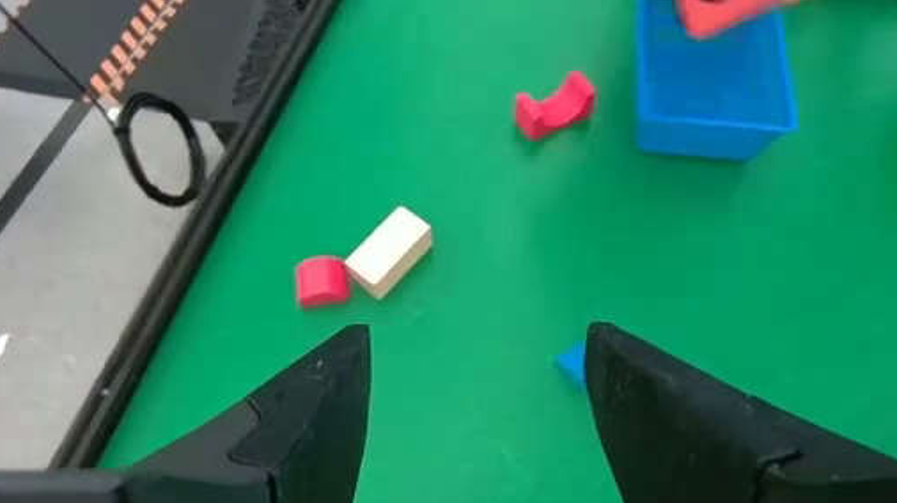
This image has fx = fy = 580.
Query: After turning the image a quarter turn counterclockwise, would the red block seen at 321,275 sit above or below the small blue block seen at 569,360?
Result: Below
Query: Would light from a torch held at the red block seen at 321,275 have to travel left or right across the picture to reach the small blue block seen at 569,360?
Result: Right
